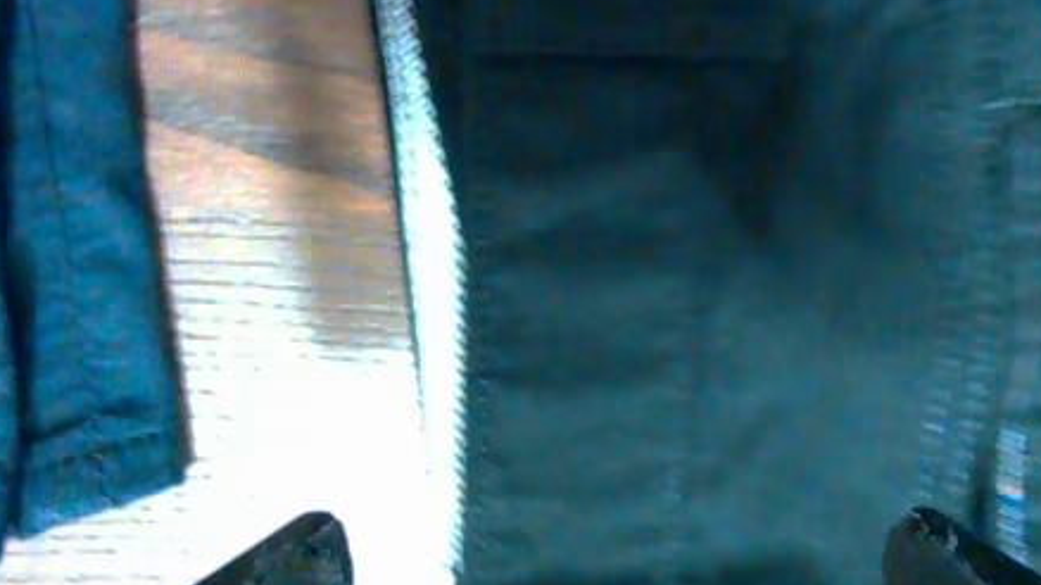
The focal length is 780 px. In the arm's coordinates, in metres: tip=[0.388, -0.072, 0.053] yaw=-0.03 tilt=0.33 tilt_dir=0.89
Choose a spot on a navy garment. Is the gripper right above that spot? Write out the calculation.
Navy garment: at (15, 372)
Where the gripper would land: (555, 386)
Error right in the image ≈ -0.085 m
Error up in the image ≈ 0.012 m
Image right, in the arm's axes = (cos(yaw), sin(yaw)) = (cos(-0.03), sin(-0.03)) = (1.000, -0.030)
Image up, in the arm's axes = (-sin(yaw), cos(yaw)) = (0.030, 1.000)
Move = error right · image right + error up · image up = -0.085 · (1.000, -0.030) + 0.012 · (0.030, 1.000) = (-0.085, 0.015) m
Goal = tip + move = (0.388, -0.072) + (-0.085, 0.015) = (0.303, -0.057) m
Length of the move = √((-0.085)² + 0.015²) = 0.086 m
Lined up (within 0.02 m)? 0.086 ≥ 0.02, so no
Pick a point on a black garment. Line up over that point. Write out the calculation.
Black garment: at (897, 112)
Where the gripper would land: (555, 386)
Error right in the image ≈ 0.071 m
Error up in the image ≈ 0.055 m
Image right, in the arm's axes = (cos(yaw), sin(yaw)) = (cos(-0.03), sin(-0.03)) = (1.000, -0.030)
Image up, in the arm's axes = (-sin(yaw), cos(yaw)) = (0.030, 1.000)
Move = error right · image right + error up · image up = 0.071 · (1.000, -0.030) + 0.055 · (0.030, 1.000) = (0.073, 0.053) m
Goal = tip + move = (0.388, -0.072) + (0.073, 0.053) = (0.461, -0.019) m
Length of the move = √(0.073² + 0.053²) = 0.090 m
Already lined up (within 0.02 m)? 0.090 ≥ 0.02, so no
